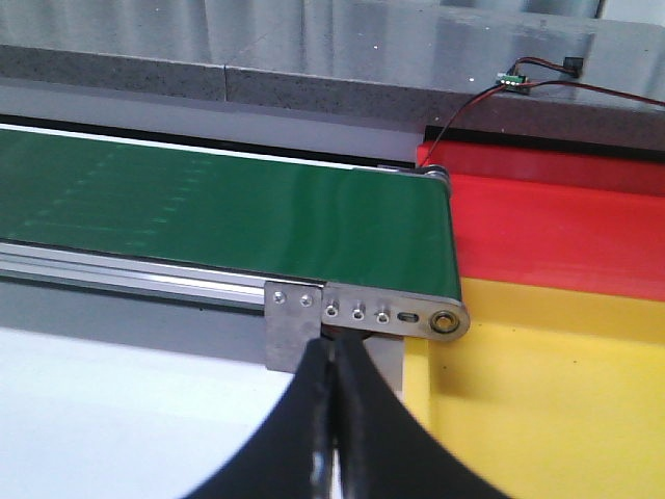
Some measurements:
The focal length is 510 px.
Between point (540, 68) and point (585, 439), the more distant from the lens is point (540, 68).
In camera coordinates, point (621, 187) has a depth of 552 millimeters.
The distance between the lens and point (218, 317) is 359 millimeters.
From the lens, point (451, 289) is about 286 millimeters away.
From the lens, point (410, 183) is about 395 millimeters away.
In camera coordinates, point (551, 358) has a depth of 340 millimeters.
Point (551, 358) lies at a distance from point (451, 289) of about 108 millimeters.
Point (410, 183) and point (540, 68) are 292 millimeters apart.
